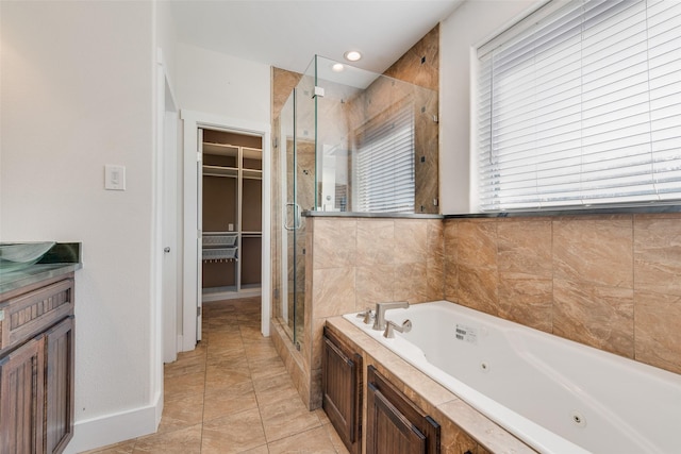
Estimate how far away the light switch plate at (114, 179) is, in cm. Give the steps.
Endpoints: (114, 164), (114, 190)
Actual size ≈ 13.3 cm
Size in the image = 190 − 164 = 26 px
Focal length ≈ 280 px
Distance from the camera = focal length × actual size ÷ size in the image = 280 × 13.3 ÷ 26 = 143.2 cm
